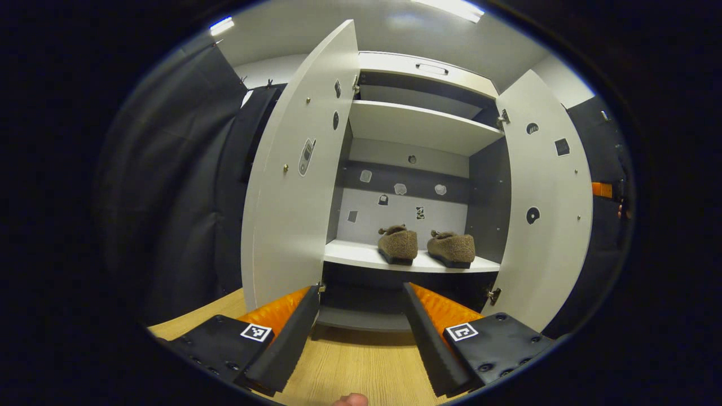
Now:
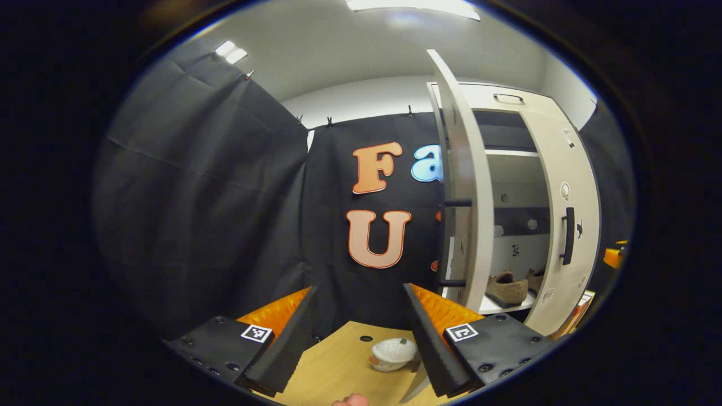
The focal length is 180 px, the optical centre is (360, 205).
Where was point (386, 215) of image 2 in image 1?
hidden
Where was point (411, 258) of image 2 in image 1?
hidden
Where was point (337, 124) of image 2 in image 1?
[275, 86]
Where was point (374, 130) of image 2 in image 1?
hidden
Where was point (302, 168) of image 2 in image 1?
[230, 121]
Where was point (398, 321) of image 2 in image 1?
hidden
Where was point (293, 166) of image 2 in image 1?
[222, 119]
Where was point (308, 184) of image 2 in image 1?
[231, 137]
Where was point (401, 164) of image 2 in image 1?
hidden
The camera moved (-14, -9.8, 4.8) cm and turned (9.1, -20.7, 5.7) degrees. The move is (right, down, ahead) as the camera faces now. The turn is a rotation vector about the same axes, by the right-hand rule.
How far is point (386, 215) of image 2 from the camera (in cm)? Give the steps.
Same point in image 1: hidden, so can't triangulate
Depth by eye ≈ 88.5 cm
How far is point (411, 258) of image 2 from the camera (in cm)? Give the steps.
Same point in image 1: hidden, so can't triangulate
Depth by eye ≈ 81.8 cm
